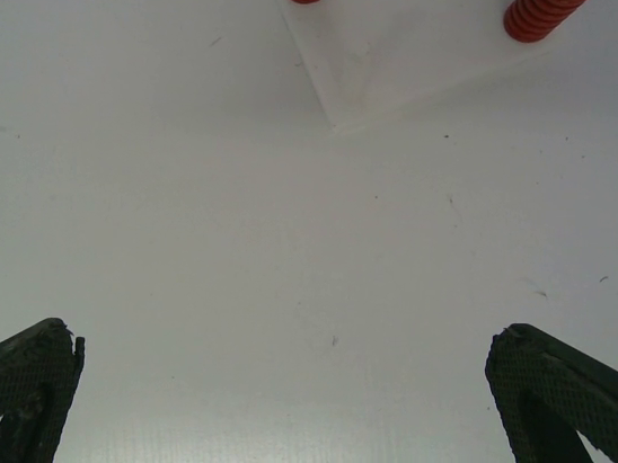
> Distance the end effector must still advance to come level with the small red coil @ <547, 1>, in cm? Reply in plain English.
18.9 centimeters forward.
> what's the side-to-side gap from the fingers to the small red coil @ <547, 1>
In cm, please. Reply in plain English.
Close to 14.7 centimeters right.
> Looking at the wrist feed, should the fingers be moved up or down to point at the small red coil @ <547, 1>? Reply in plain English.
Go up to aim at the small red coil @ <547, 1>.
